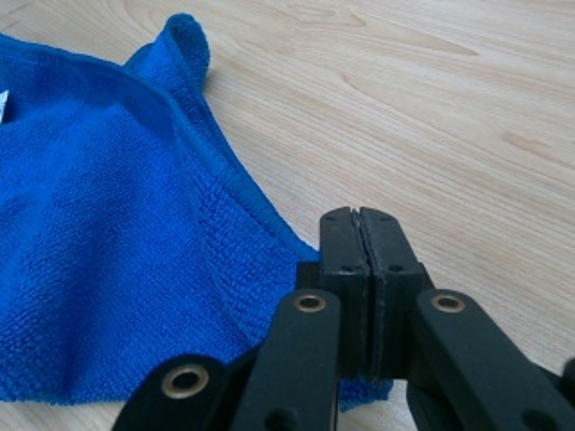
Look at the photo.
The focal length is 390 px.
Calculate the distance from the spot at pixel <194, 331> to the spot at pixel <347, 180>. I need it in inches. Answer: 3.5 inches.
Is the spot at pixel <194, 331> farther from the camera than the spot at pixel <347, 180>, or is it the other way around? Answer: The spot at pixel <347, 180>.
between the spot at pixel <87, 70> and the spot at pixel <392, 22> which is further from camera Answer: The spot at pixel <392, 22>.
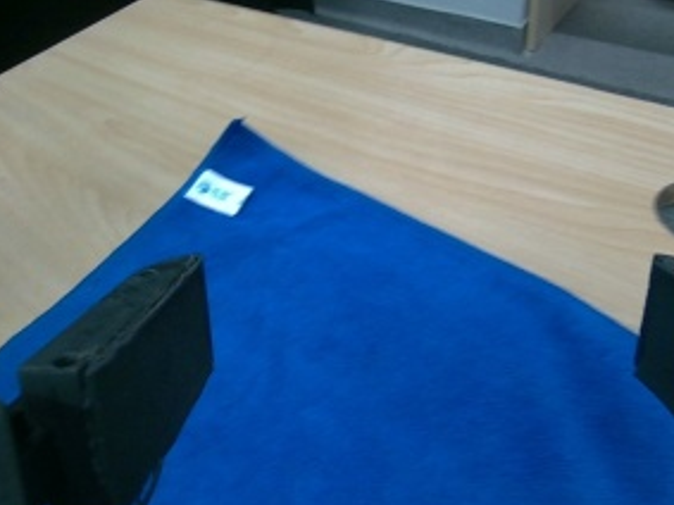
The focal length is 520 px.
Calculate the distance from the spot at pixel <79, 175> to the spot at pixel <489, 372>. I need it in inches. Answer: 11.7 inches.
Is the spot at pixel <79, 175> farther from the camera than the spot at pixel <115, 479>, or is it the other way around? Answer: The spot at pixel <79, 175>.
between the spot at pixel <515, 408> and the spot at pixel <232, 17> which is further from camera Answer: The spot at pixel <232, 17>.
